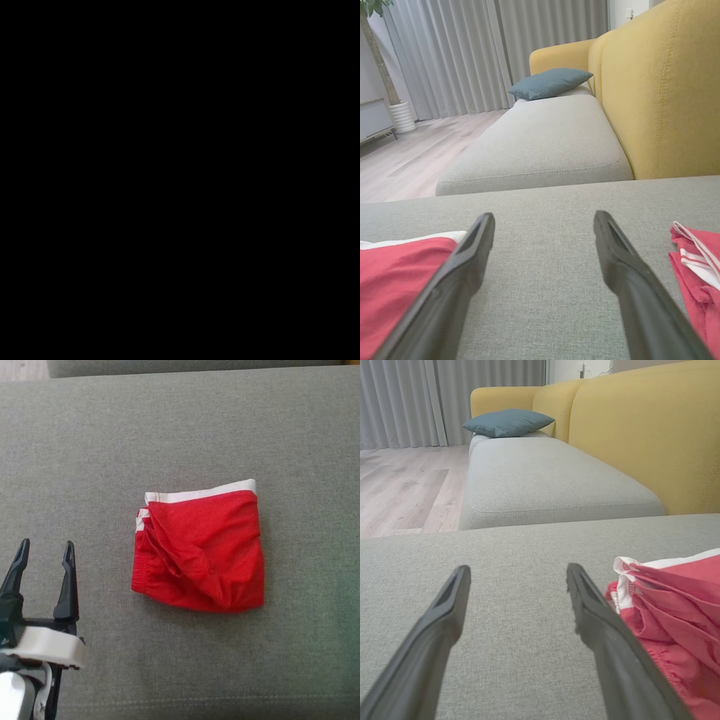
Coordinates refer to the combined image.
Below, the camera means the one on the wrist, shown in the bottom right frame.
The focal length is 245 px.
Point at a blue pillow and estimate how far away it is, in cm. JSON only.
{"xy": [507, 420], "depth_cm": 157.7}
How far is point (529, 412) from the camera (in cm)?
170.1
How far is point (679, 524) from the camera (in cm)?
43.4
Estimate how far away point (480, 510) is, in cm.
61.6
